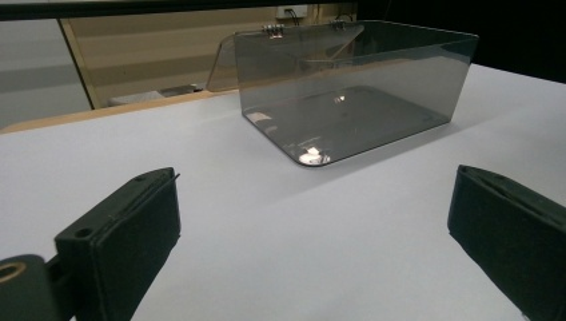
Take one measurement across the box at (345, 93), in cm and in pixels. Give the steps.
Real size ~ 25.8 cm
Opposite edges: (239, 93), (459, 93)
Size in pixels = 459 - 239 = 220 px
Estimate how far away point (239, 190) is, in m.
0.247
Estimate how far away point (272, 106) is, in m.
0.292
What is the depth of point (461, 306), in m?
0.158
